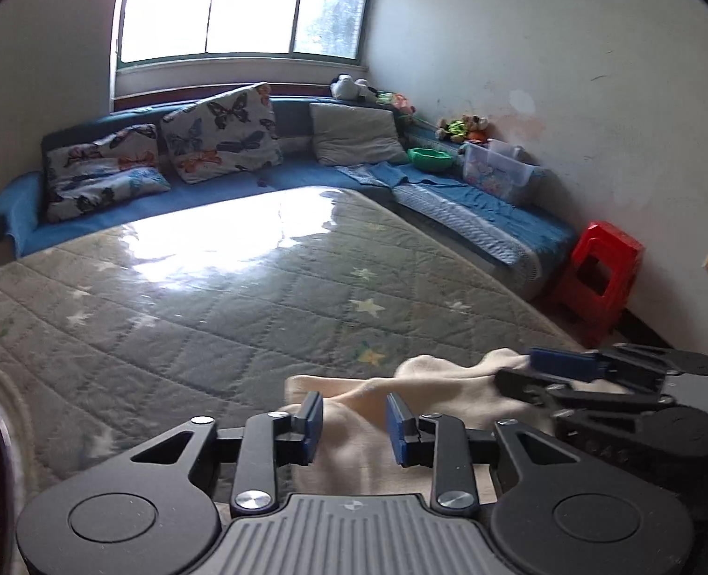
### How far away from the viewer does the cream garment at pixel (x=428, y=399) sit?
~186 mm.

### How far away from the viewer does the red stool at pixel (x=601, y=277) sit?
~1324 mm.

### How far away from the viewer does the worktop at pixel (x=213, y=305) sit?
~279 mm.

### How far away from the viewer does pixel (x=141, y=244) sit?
~352 mm.

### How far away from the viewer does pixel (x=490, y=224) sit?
~1384 mm.

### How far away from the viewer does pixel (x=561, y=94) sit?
~1431 mm.

